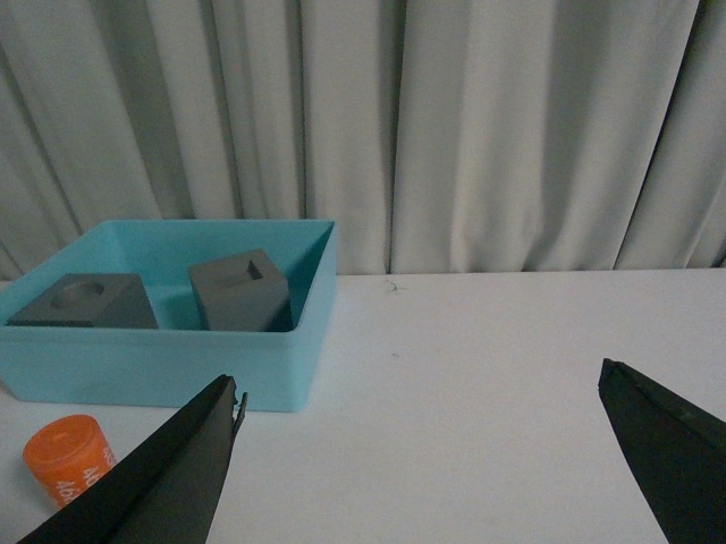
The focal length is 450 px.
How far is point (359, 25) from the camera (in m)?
0.481
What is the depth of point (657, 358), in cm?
50.0
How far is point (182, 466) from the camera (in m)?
0.075
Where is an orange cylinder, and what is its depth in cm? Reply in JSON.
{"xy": [66, 456], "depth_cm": 30.4}
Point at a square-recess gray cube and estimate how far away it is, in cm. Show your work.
Position in the image: (241, 289)
Opposite edges: (199, 308), (287, 286)
Apparent span = sqrt((287 - 199)^2 + (308 - 286)^2) = 91 px
Real span: about 9.3 cm
Distance = focal length * real span / apparent span = 450 * 9.3 / 91 = 46.0 cm
